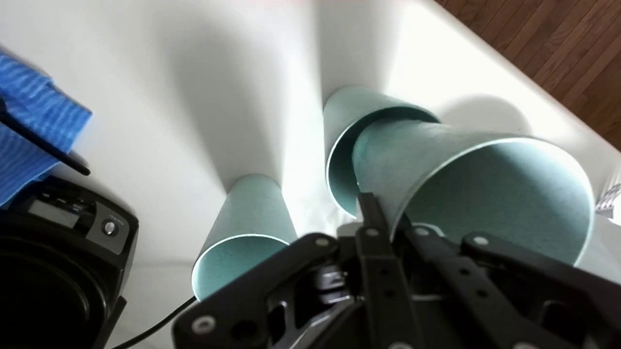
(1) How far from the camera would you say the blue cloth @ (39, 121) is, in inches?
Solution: Estimated at 12.3 in.
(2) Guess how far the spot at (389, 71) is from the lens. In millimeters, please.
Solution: Looks like 341 mm.
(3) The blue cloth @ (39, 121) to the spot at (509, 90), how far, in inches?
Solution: Somewhere around 17.5 in.
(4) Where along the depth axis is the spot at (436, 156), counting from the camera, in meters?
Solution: It's about 0.144 m away.
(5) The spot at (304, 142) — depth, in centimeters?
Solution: 36.3 cm or so.
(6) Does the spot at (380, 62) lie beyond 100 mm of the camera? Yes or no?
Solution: yes
